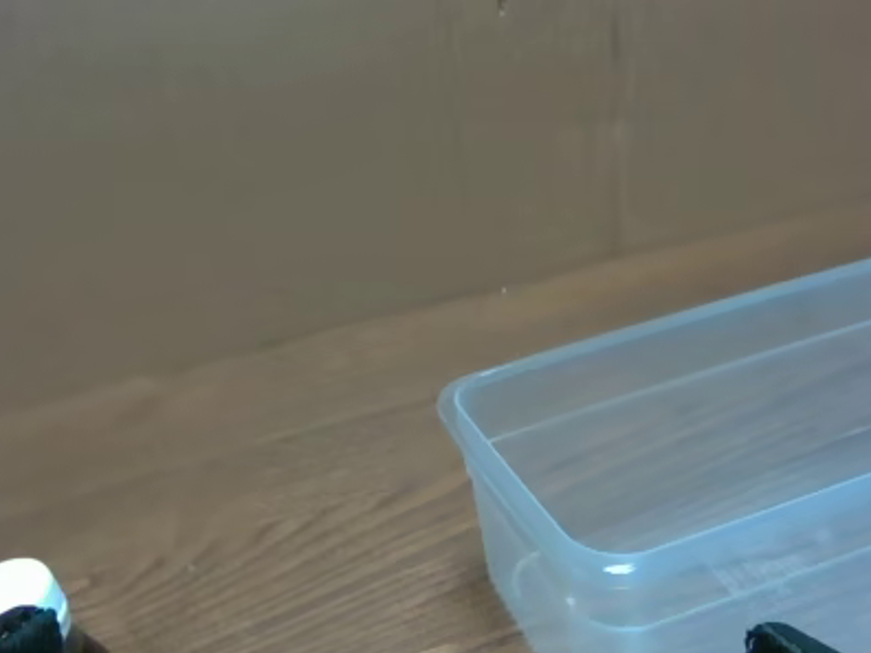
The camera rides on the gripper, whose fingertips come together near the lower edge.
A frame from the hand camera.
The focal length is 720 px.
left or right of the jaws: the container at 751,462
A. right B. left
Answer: A
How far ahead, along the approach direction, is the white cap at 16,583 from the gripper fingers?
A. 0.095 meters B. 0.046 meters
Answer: A
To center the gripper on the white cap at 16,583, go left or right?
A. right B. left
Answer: B
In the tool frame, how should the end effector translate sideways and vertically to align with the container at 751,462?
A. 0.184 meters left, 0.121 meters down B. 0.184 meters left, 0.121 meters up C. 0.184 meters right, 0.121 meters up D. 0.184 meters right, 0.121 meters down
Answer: D
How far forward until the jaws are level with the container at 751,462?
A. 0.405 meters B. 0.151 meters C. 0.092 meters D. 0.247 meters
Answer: D
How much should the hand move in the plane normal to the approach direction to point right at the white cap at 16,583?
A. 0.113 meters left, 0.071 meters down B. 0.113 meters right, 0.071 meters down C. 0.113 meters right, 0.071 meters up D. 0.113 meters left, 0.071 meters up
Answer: A
